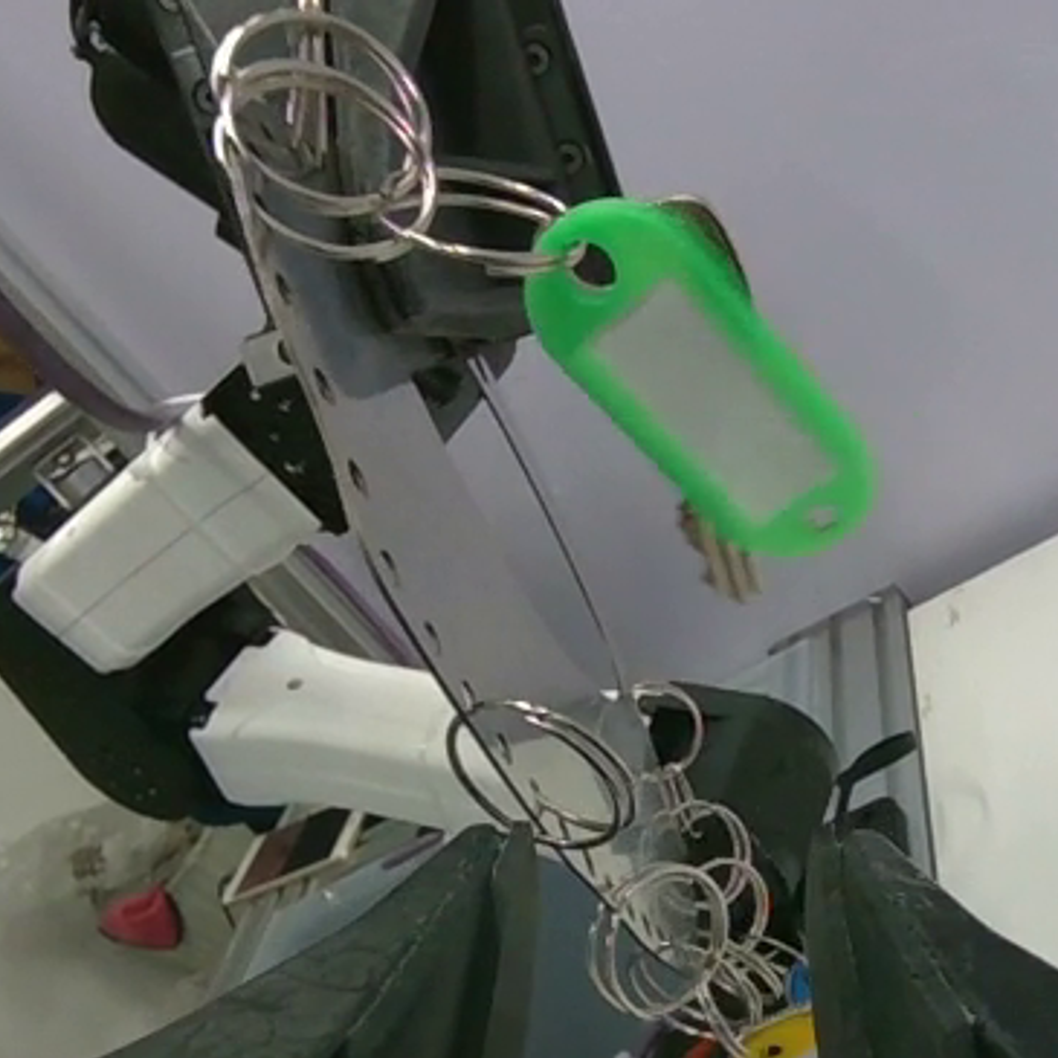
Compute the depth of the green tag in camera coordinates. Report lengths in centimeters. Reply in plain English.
Relative to the camera, the green tag sits at a depth of 13.8 cm.
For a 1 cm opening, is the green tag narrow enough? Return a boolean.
false
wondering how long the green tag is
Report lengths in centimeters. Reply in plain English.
The span of the green tag along its longest direction is 4.7 cm.
